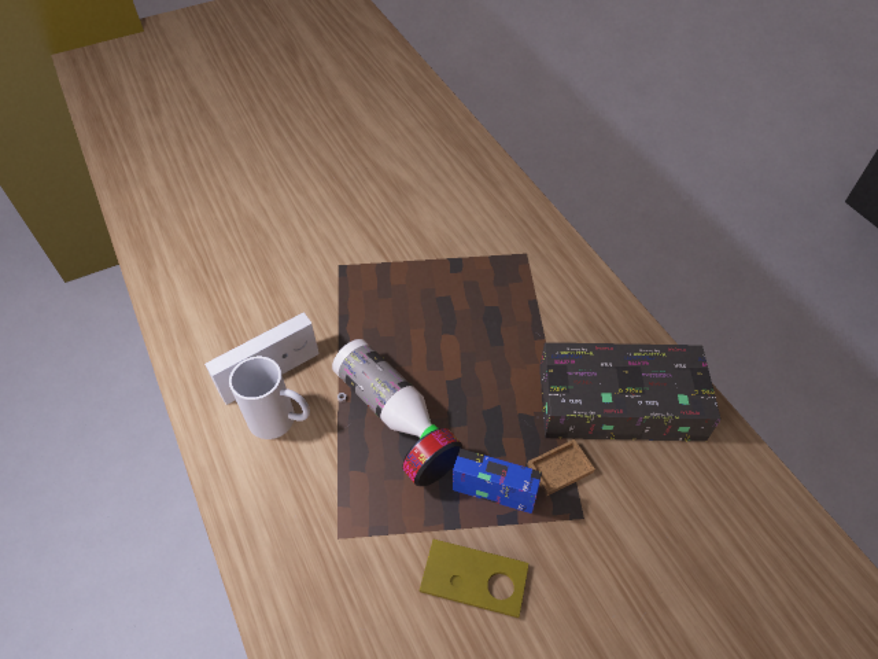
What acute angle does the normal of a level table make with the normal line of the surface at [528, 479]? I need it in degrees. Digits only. 0
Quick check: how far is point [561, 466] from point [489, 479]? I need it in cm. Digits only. 13.6
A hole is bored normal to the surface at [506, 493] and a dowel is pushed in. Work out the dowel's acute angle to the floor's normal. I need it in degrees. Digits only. 89
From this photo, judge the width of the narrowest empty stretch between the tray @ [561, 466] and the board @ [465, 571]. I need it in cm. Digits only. 10.2
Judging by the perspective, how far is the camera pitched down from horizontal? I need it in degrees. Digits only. 53
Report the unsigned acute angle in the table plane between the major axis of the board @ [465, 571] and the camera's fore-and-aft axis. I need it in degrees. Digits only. 75
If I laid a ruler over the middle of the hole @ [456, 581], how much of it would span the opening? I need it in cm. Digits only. 1.6
